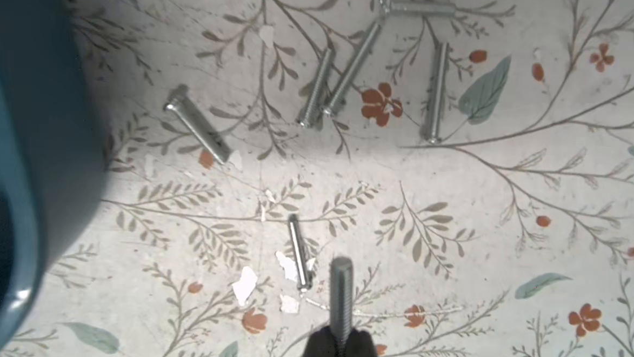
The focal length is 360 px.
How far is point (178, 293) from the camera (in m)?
0.17
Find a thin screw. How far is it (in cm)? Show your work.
Position in the image: (358, 58)
Opposite edges: (328, 114), (380, 18)
Apparent span = √((380 - 328)² + (114 - 18)²) = 109 px
Physical span ≈ 4.5 cm
Depth = focal length · physical span / apparent span = 360 · 4.5 / 109 = 14.9 cm
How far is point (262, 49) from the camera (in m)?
0.16
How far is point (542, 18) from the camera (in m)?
0.17
